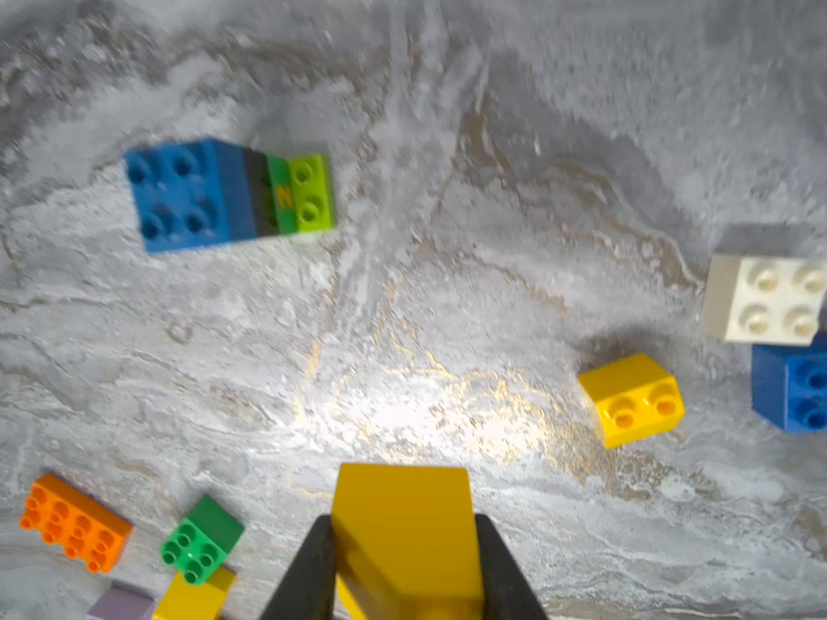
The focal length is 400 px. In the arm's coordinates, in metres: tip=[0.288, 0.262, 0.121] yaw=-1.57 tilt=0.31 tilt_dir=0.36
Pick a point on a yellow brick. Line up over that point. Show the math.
Yellow brick: pixel (403, 549)
Spot straight below the gripper: (409, 539)
Offset right in the picture ≈ 0.001 m
Offset up in the picture ≈ 0.009 m, after correcting for the viewing angle (in raw pixels, the point is below the landing spot)
Picture right, in the arm's axes = (cos(yaw), sin(yaw)) = (cos(-1.57), sin(-1.57)) = (0.001, -1.000)
Picture up, in the arm's axes = (-sin(yaw), cos(yaw)) = (1.000, 0.001)
Move = offset right * picture right + offset up * picture up = 0.001 * (0.001, -1.000) + 0.009 * (1.000, 0.001) = (0.009, -0.001) m
Target = tip + move = (0.288, 0.262) + (0.009, -0.001) = (0.297, 0.261) m
Length of the move = sqrt(0.009^2 + (-0.001)^2) = 0.009 m
Lined up already (within 0.02 m)? 0.009 < 0.02, so yes
